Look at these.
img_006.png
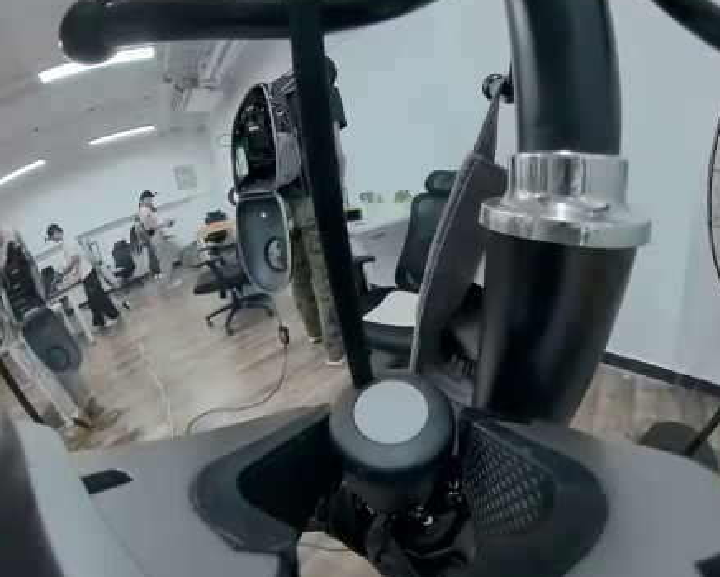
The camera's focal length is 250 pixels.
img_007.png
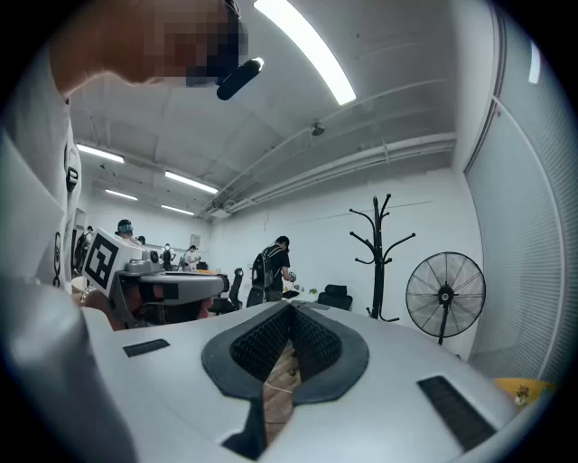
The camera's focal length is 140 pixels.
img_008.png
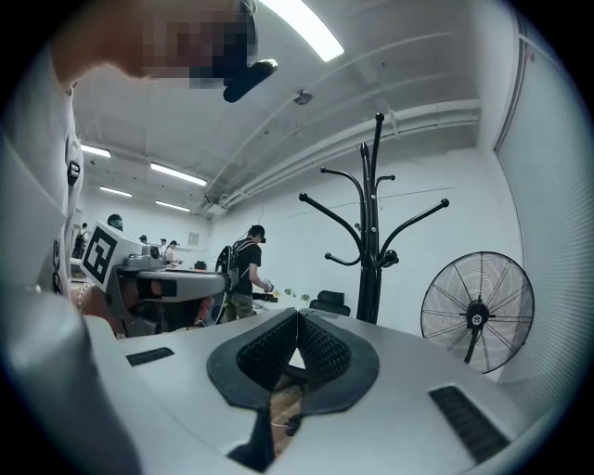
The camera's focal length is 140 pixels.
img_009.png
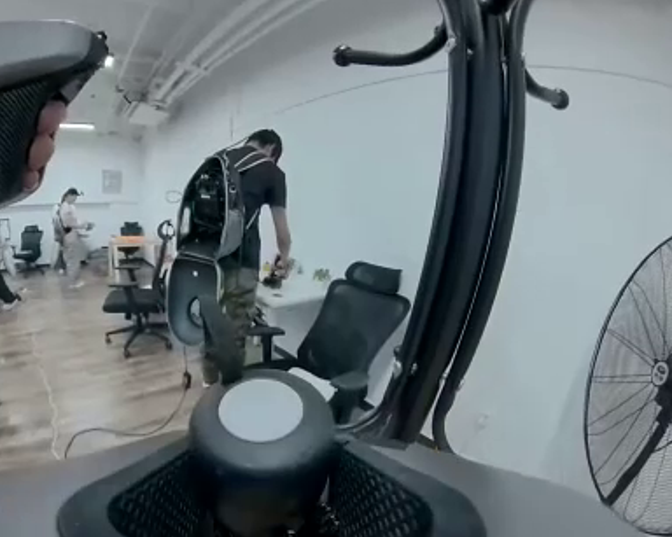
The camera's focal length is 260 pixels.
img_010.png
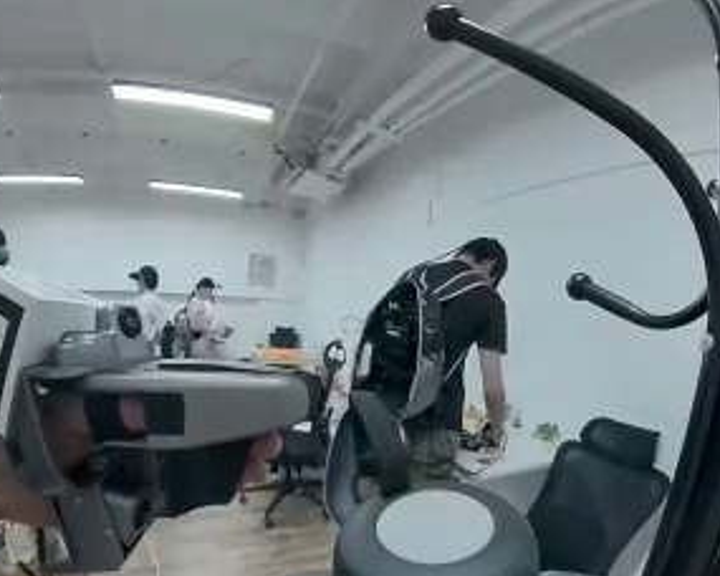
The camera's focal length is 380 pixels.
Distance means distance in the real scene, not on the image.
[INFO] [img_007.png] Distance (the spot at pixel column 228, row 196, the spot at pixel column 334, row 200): 128.1 in.
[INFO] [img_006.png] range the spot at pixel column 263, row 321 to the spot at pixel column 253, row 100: 69.4 in.
